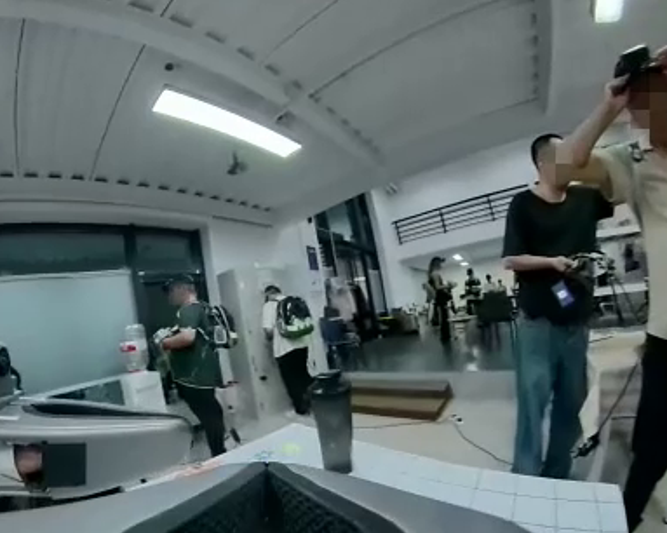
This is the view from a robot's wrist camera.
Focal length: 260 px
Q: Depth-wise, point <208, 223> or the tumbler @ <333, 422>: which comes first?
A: The tumbler @ <333, 422>
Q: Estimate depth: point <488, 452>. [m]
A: Approx. 1.404 metres
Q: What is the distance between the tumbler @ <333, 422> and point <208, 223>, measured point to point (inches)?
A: Approx. 125.8 inches
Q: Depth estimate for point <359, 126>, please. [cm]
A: Approx. 272.6 centimetres
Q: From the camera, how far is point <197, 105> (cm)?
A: Approx. 148.1 centimetres
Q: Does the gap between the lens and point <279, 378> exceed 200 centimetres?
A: Yep
